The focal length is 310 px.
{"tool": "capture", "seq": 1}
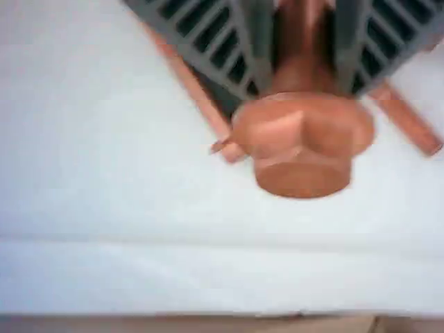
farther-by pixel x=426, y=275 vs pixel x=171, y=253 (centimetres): 4
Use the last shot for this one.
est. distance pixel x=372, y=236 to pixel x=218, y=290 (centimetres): 14
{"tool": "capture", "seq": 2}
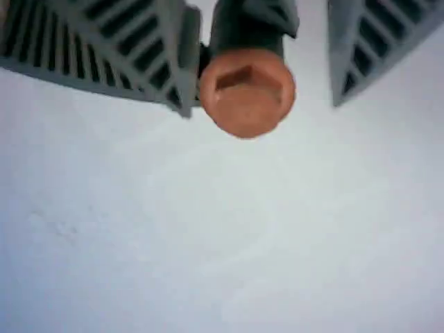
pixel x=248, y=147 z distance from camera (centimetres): 30
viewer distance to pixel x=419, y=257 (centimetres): 28
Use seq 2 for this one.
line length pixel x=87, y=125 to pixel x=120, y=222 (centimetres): 10
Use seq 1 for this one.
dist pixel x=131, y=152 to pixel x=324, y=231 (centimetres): 18
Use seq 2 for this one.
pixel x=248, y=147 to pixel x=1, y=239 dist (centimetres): 21
